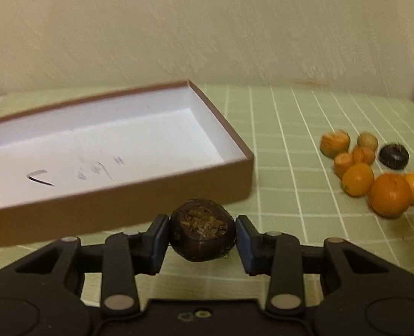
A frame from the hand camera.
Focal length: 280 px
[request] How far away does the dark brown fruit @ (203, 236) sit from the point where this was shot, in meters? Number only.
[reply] 0.141
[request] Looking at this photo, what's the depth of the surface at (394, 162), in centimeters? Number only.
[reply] 28.1
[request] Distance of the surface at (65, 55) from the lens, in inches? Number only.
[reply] 19.7
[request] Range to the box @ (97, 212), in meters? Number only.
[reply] 0.212
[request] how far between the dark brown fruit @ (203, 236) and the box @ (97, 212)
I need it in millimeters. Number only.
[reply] 112
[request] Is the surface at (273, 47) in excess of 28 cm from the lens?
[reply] yes
